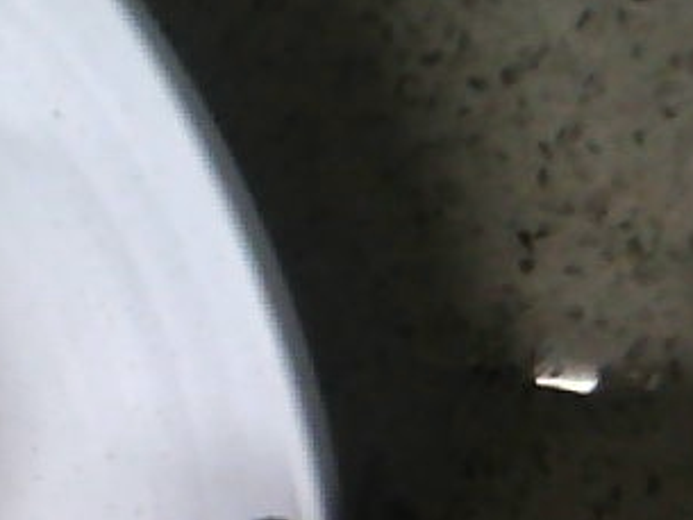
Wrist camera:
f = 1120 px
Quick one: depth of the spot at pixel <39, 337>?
14.0 centimeters

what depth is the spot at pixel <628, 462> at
12.7 centimeters

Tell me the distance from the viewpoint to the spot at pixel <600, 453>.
12.8 centimeters

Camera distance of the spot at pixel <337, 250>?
13.9 centimeters

